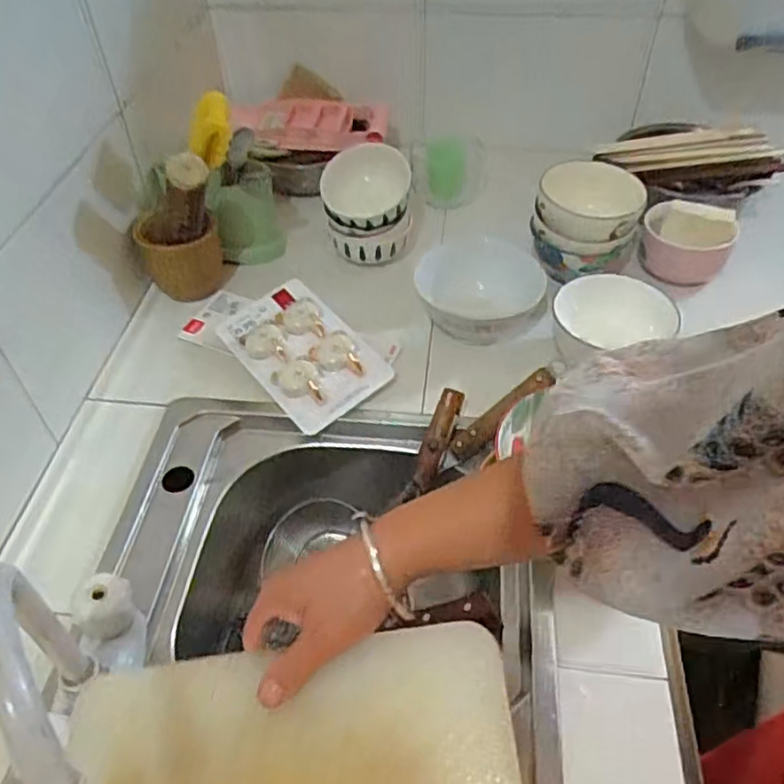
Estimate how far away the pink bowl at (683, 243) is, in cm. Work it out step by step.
Edge pixels: (640, 243), (735, 243)
Physical span ≈ 12.0 cm
Span in pixels = 735 - 640 = 95 px
Focal length ≈ 680 px
Depth = focal length · physical span / span in pixels = 680 · 12.0 / 95 = 85.9 cm
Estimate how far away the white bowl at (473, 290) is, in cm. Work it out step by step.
Edge pixels: (413, 282), (548, 283)
Physical span ≈ 15.5 cm
Span in pixels = √((548 - 413)² + (283 - 282)²) = 135 px
Depth = focal length · physical span / span in pixels = 680 · 15.5 / 135 = 78.1 cm
